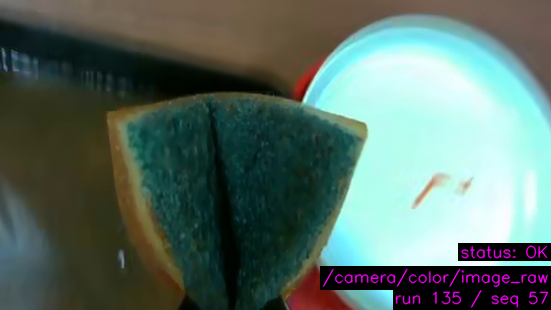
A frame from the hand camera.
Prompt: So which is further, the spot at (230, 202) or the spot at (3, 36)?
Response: the spot at (3, 36)

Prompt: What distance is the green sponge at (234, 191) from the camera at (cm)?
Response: 8.0 cm

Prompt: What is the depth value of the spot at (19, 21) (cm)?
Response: 17.7 cm

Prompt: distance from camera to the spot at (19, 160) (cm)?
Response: 19.3 cm

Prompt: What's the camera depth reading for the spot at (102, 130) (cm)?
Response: 21.0 cm

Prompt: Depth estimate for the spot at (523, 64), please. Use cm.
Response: 33.9 cm

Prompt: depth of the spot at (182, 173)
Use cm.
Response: 7.8 cm

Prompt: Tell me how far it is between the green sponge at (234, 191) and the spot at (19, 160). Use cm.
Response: 16.7 cm

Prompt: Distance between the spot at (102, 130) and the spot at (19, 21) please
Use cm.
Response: 6.5 cm

